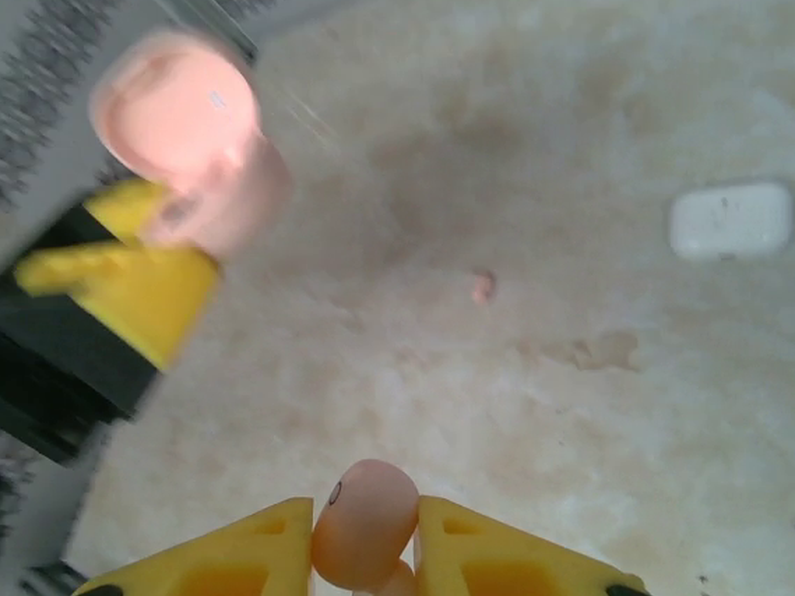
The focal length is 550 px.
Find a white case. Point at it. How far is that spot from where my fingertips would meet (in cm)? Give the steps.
Where the fingertips would meet: pixel (367, 527), depth ≈ 9.3 cm
White case: pixel (732, 221), depth ≈ 30.5 cm
Ahead = object depth − fingertip depth = 30.5 − 9.3 = 21.2 cm
Right of the fingertips ≈ 20.6 cm
Down from the fingertips ≈ -9.1 cm
Distance = √(ahead² + right² + down²) = √(21.2² + 20.6² + (-9.1)²) = 30.9 cm
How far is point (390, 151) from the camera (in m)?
0.528
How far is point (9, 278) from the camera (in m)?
0.195
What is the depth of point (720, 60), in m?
0.367
